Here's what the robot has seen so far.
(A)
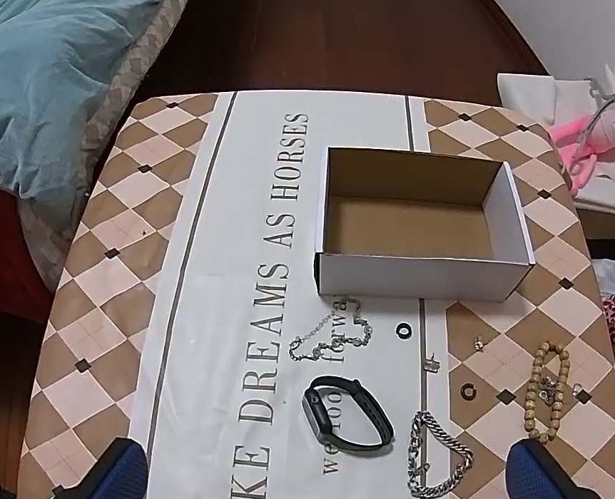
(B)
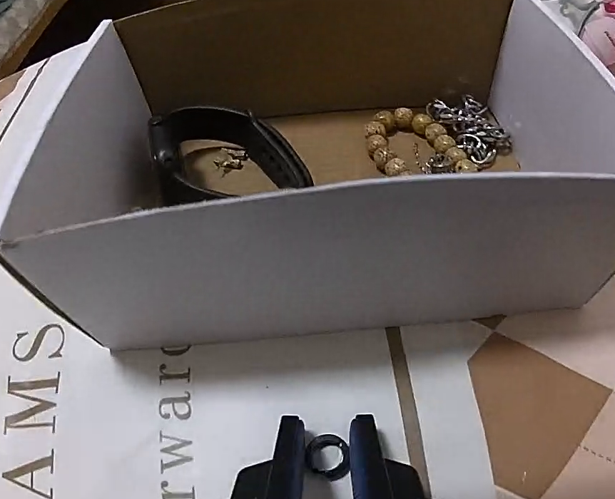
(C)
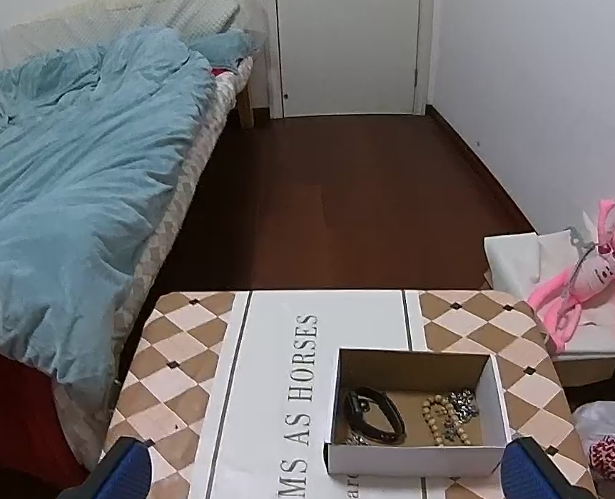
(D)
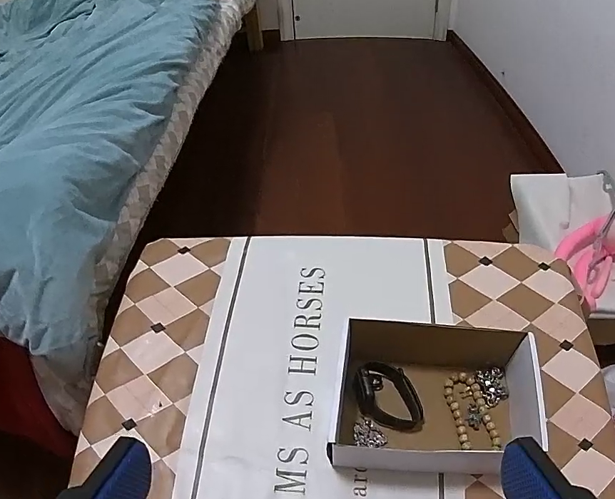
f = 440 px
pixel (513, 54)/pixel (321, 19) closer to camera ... Pixel (513, 54).
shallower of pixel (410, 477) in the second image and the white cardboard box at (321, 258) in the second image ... Pixel (410, 477) in the second image.
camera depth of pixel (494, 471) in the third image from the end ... 11.2cm.
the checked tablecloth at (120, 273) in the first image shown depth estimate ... 41.5cm.
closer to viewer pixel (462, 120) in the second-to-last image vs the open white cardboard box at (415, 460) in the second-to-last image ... The open white cardboard box at (415, 460) in the second-to-last image.
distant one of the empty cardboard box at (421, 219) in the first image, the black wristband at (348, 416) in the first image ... The empty cardboard box.
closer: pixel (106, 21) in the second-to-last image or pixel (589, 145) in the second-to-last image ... Pixel (589, 145) in the second-to-last image.
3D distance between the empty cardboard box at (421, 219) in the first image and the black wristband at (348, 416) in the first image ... 21.5cm.
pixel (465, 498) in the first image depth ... 29.3cm.
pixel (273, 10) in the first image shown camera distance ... 161.2cm.
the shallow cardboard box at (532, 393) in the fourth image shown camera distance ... 33.5cm.
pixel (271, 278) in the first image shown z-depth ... 40.9cm.
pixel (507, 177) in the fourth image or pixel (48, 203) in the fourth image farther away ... Pixel (507, 177) in the fourth image.
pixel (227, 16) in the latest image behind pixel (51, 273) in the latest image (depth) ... 89.3cm.
